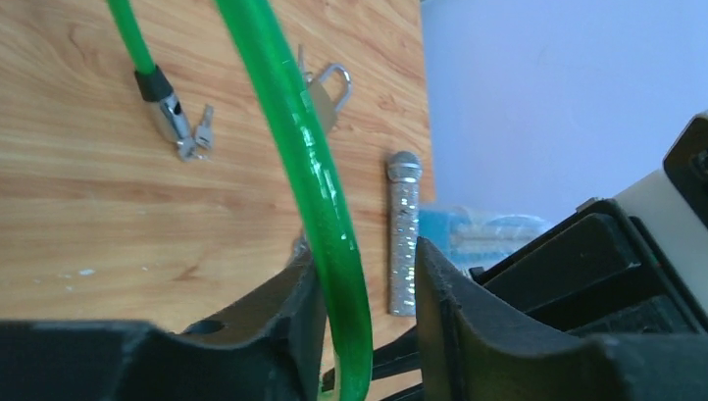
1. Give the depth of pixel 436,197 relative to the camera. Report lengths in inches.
32.9 in
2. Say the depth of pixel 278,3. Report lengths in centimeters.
46.2 cm
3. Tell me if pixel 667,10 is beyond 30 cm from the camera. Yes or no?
yes
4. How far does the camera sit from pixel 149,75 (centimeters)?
30.5 cm
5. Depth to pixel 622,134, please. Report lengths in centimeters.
66.2 cm
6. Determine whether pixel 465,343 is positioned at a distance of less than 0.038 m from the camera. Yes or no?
no
